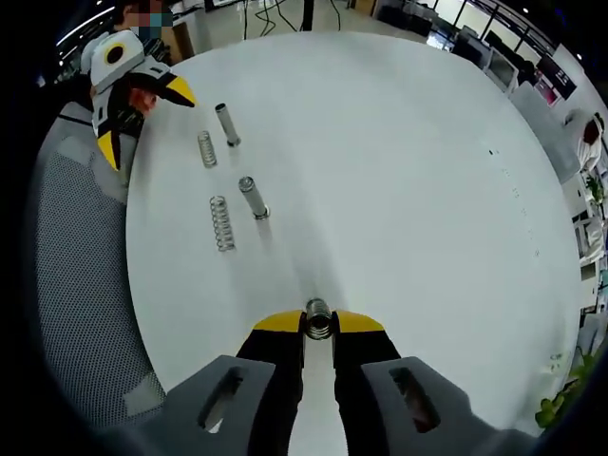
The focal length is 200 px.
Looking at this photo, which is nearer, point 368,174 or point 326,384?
point 326,384

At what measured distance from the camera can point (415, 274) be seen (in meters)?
0.173

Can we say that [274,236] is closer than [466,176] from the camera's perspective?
Yes

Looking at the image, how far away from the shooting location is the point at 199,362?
5.33 inches

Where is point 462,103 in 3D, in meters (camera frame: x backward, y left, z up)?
(-0.291, -0.337, 0.274)

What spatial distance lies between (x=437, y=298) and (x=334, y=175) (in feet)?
0.547

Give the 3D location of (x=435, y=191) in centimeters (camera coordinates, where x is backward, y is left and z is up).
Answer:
(-20.5, -14.7, 4.0)

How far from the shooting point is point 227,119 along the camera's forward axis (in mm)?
174

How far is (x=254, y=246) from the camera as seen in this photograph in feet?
0.574

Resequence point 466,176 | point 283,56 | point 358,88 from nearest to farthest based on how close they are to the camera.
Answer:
point 466,176 → point 358,88 → point 283,56

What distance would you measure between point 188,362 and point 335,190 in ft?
0.753

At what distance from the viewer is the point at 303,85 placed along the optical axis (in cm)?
25.5

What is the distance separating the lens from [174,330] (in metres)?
0.143

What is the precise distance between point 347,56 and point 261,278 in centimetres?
43.3

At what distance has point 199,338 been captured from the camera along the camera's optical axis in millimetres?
144

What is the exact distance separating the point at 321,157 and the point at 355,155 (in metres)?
0.039

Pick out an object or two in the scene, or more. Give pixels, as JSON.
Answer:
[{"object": "small steel coil spring", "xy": [318, 316]}]

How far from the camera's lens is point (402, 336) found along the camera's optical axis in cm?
15.3
